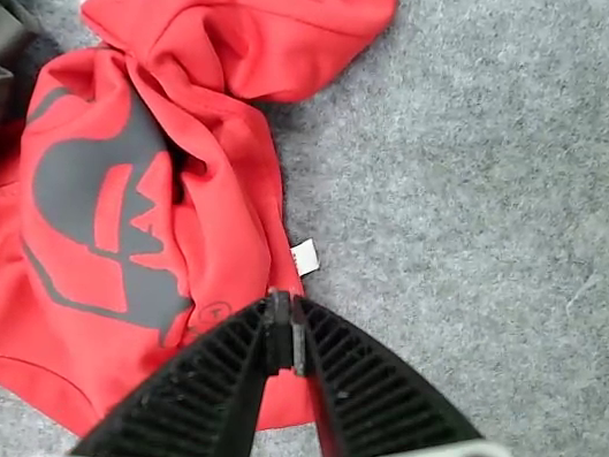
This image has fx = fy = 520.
what depth is the red shirt located at [233, 216] at
In mm, please.
176
Find the depth of point [249, 225]. In mm, please.
180
Compute the depth of point [413, 116] in camera coordinates. In mm, please.
211
Now find how far the red shirt located at [233, 216] is from point [249, 225]. In mm, please.
7
Guess how far point [486, 144] is from the lens. In mm, please.
215
Compute the depth of point [230, 431] in camera coordinates. In mm, please.
91
Next, the distance between point [230, 431] and point [486, 144]. In mm, please.
166
What's the distance to point [195, 0] from the camera position? In mm, please.
161
